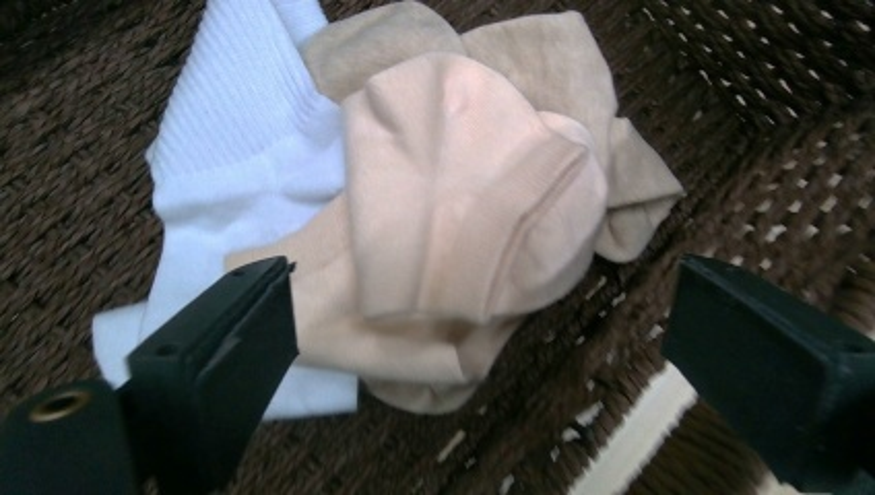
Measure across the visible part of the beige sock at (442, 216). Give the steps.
Real size ≈ 12.1 cm
Endpoints: (332, 365), (527, 102)
Size in the image = √((527 − 332)² + (365 − 102)²) = 327 px
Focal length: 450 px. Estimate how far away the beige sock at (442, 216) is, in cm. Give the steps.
Distance from the camera = focal length × real size / size in the image = 450 × 12.1 / 327 = 16.7 cm
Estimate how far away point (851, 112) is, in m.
0.179
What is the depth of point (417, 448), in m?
0.184
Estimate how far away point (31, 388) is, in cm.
16.0
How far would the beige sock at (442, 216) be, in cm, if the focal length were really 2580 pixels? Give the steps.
Distance from the camera = focal length × real size / size in the image = 2580 × 12.1 / 327 = 95.5 cm
